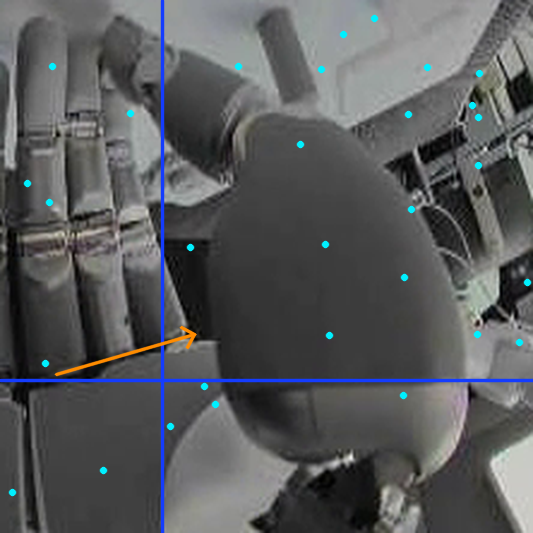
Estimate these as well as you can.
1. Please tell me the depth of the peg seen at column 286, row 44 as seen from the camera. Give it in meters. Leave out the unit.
0.12
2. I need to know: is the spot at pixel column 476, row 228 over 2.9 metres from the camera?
No.
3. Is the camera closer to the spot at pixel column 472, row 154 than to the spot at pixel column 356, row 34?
No.
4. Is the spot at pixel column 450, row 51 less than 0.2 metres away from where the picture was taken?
No.
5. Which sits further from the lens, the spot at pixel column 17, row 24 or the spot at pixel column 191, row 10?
spot at pixel column 191, row 10
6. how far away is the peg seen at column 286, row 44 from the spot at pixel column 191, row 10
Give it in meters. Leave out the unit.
0.04
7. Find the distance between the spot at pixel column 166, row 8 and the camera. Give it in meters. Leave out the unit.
0.11
